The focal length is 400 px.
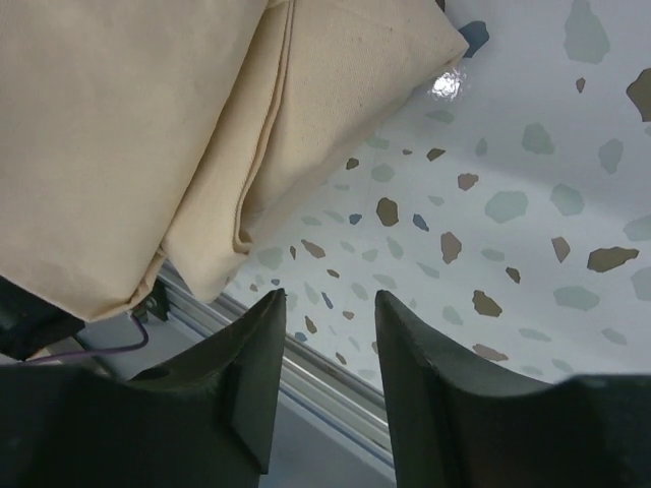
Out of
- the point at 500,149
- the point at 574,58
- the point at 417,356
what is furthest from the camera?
the point at 500,149

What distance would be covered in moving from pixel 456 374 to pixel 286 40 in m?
0.13

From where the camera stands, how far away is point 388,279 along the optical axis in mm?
262

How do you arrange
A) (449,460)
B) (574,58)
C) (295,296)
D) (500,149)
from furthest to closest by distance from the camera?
(295,296) > (500,149) > (574,58) > (449,460)

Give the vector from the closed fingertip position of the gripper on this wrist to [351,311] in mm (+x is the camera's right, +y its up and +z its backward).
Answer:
(15, -28, -152)

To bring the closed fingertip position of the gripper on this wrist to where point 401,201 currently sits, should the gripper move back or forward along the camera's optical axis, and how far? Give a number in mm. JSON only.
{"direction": "forward", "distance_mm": 74}

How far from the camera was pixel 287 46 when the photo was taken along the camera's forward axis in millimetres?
148

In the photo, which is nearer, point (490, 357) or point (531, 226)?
point (531, 226)

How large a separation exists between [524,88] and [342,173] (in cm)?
10.6

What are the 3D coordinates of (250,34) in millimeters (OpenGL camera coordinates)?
(-31, 82, -151)

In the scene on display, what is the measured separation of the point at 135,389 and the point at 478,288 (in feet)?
0.69

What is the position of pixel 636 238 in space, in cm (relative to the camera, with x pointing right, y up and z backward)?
(12.8, 0.5, -16.7)

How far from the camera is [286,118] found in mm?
163

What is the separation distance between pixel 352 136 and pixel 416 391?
11.7 cm

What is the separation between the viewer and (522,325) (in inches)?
8.79

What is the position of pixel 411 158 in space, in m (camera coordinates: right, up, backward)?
(0.040, 0.048, -0.206)

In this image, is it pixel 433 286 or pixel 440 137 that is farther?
pixel 433 286

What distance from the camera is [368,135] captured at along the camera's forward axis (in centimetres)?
20.3

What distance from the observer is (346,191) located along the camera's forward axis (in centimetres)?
24.2

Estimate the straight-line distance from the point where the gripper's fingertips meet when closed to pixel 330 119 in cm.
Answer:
6.8

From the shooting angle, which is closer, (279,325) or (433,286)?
(279,325)

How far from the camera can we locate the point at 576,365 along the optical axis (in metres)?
0.22

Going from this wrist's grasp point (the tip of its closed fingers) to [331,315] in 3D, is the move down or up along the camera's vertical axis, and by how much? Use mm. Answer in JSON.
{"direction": "down", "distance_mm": 34}

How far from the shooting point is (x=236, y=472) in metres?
0.07

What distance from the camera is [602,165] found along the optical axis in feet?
0.53

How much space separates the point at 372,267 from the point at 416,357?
0.18 m

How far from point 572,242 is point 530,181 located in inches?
1.38
